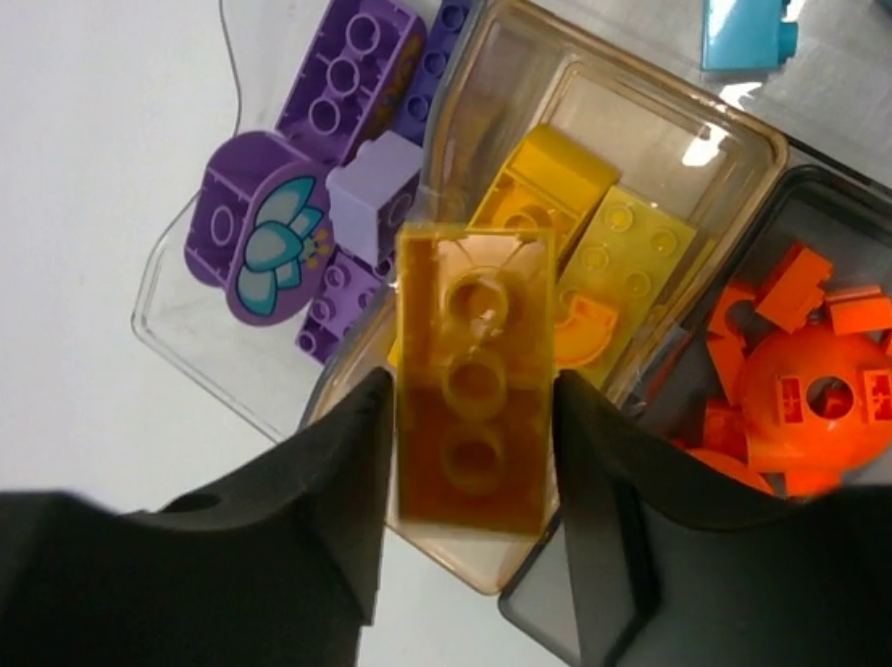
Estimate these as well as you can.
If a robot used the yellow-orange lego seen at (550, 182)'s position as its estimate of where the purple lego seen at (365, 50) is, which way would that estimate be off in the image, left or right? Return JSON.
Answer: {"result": "right"}
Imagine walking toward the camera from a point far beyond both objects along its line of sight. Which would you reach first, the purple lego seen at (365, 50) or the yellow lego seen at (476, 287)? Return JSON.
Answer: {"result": "the purple lego"}
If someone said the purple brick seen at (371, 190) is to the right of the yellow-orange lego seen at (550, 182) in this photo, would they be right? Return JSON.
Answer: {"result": "no"}
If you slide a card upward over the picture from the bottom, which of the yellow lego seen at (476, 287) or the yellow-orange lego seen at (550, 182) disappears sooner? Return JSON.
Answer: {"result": "the yellow lego"}
